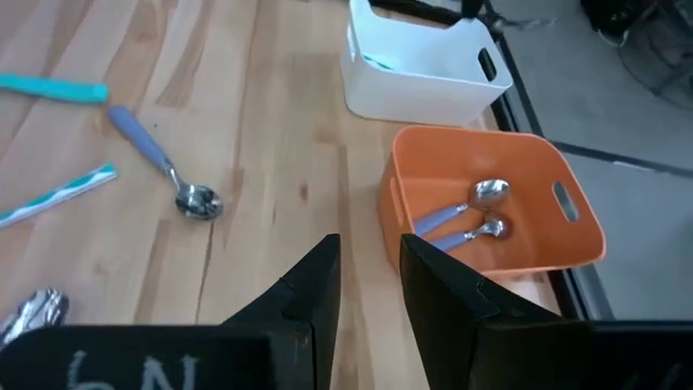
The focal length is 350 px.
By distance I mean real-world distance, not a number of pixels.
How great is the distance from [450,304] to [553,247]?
0.358 metres

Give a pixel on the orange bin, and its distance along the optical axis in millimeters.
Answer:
(493, 217), 396 millimeters

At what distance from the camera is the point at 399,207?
305mm

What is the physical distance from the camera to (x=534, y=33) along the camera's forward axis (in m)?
2.501

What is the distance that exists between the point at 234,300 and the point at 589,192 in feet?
6.579

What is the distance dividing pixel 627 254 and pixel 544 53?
145.8cm

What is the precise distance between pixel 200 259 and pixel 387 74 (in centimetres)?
25.4

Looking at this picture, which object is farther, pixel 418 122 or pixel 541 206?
pixel 418 122

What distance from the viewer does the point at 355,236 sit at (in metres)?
0.349

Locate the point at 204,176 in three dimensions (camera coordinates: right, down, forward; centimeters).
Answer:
(-13.7, -1.6, 33.7)

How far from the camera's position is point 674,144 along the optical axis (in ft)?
7.351

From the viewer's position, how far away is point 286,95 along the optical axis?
0.418m

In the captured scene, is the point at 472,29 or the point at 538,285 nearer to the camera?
the point at 538,285

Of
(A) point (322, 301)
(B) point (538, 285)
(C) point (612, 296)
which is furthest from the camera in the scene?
(C) point (612, 296)

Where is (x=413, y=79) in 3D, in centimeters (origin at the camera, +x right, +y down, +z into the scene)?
(7.1, -12.1, 37.5)

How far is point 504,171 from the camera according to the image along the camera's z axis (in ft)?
1.343

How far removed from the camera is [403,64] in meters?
0.500

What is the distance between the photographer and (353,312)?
0.310m
